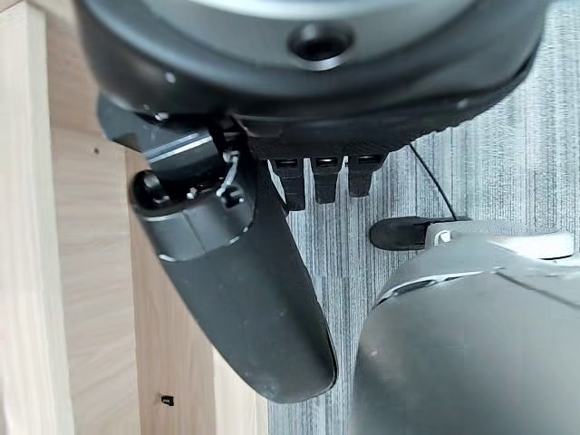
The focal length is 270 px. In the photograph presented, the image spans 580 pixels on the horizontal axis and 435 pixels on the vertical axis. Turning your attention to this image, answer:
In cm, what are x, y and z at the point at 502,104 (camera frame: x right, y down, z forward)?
(39.5, -22.7, 50.5)

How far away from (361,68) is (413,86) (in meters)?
0.011

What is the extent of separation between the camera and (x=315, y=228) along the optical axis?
2.087ft

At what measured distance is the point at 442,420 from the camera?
0.233 ft

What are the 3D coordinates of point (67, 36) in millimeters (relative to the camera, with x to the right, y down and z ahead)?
(-221, -191, 271)

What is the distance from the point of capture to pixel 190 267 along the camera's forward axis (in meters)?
0.065

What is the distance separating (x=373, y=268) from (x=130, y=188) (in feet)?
1.931

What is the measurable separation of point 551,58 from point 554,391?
26.35 inches

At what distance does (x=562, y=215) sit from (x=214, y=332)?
0.660 meters

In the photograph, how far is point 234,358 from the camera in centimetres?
8.1

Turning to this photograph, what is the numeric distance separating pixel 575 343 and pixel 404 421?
5.1 centimetres

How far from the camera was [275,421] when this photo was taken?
67.1cm

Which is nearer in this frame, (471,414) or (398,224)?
(471,414)

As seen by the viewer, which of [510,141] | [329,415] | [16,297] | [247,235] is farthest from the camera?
[329,415]

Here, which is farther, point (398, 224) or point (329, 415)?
point (329, 415)

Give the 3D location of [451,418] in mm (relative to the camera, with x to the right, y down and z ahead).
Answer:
(42, 49, 70)

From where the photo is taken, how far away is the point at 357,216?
60.3 centimetres

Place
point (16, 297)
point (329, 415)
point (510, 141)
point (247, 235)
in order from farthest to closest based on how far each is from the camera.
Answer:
point (329, 415) > point (510, 141) > point (16, 297) > point (247, 235)

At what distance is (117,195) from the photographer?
0.646 m

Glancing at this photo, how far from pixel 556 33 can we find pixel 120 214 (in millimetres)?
949

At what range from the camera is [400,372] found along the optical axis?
95mm

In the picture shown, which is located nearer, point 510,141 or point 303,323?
point 303,323

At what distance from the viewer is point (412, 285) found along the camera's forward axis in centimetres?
14.3
